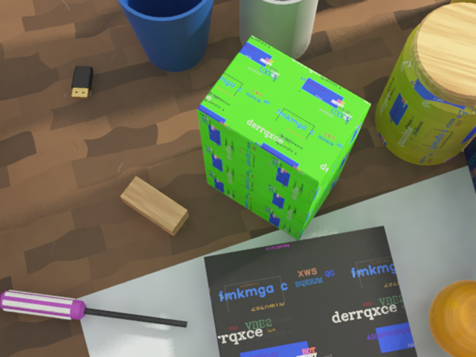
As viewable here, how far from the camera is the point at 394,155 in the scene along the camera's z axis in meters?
0.591

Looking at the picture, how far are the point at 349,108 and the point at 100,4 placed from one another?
0.317 metres

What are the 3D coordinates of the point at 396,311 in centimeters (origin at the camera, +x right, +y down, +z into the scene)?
(12.5, 10.5, 52.3)

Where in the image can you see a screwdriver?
(68, 308)

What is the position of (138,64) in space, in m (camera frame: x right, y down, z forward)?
(-0.093, -0.107, 0.621)

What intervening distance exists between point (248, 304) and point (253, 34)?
23.4 centimetres

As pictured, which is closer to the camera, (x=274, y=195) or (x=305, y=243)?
(x=274, y=195)

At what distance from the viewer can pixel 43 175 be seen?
58.6 cm

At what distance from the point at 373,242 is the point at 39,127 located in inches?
12.30

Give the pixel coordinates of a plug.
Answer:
(82, 82)

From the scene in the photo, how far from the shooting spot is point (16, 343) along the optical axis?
0.539m

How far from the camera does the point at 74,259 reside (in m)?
0.561

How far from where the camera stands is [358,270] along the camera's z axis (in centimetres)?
53.4

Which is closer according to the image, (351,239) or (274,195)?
(274,195)

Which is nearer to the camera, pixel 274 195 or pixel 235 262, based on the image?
pixel 274 195

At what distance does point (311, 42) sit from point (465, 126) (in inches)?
7.34

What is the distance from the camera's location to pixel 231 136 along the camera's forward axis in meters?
0.440

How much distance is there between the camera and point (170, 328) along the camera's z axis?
1.778 ft

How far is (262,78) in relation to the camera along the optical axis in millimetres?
441
